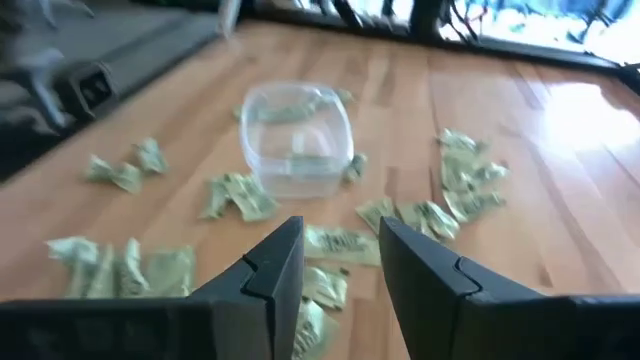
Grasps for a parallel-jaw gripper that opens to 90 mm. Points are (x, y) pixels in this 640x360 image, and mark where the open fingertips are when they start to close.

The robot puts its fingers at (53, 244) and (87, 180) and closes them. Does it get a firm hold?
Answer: No

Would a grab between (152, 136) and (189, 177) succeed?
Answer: No

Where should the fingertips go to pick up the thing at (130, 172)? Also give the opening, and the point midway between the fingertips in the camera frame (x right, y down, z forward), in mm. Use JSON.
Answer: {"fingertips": [[103, 193], [162, 140]], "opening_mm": 85, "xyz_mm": [-171, -14, 305]}

